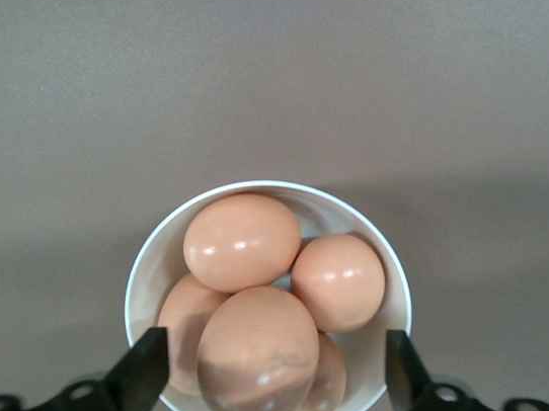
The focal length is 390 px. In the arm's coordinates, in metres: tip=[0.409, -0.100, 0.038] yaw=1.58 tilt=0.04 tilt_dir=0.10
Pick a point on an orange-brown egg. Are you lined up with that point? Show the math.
Orange-brown egg: at (338, 273)
Spot straight below the gripper: (280, 339)
Offset right in the picture ≈ 0.024 m
Offset up in the picture ≈ 0.029 m
Picture right, in the arm's axes = (cos(yaw), sin(yaw)) = (cos(1.58), sin(1.58)) = (-0.009, 1.000)
Picture up, in the arm's axes = (-sin(yaw), cos(yaw)) = (-1.000, -0.009)
Move = offset right × picture right + offset up × picture up = 0.024 × (-0.009, 1.000) + 0.029 × (-1.000, -0.009) = (-0.029, 0.024) m
Goal = tip + move = (0.409, -0.100) + (-0.029, 0.024) = (0.380, -0.076) m
Distance to move = √((-0.029)² + 0.024²) = 0.038 m
Lined up (within 0.02 m)? 0.038 ≥ 0.02, so no
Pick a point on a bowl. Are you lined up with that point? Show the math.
Bowl: at (322, 215)
Spot straight below the gripper: (280, 339)
Offset right in the picture ≈ 0.019 m
Offset up in the picture ≈ 0.047 m
Picture right, in the arm's axes = (cos(yaw), sin(yaw)) = (cos(1.58), sin(1.58)) = (-0.009, 1.000)
Picture up, in the arm's axes = (-sin(yaw), cos(yaw)) = (-1.000, -0.009)
Move = offset right × picture right + offset up × picture up = 0.019 × (-0.009, 1.000) + 0.047 × (-1.000, -0.009) = (-0.047, 0.019) m
Goal = tip + move = (0.409, -0.100) + (-0.047, 0.019) = (0.362, -0.081) m
Distance to move = √((-0.047)² + 0.019²) = 0.051 m
Lined up (within 0.02 m)? 0.051 ≥ 0.02, so no
